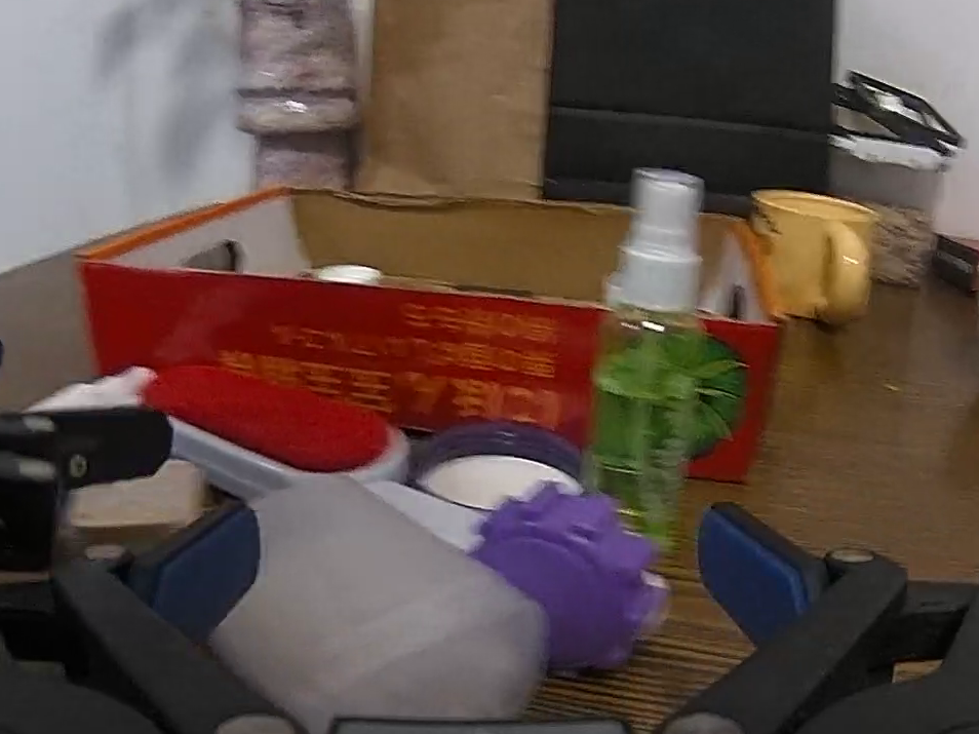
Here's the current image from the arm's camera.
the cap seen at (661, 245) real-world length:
0.04 meters
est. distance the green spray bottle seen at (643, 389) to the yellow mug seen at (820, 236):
0.32 meters
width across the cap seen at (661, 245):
0.02 meters
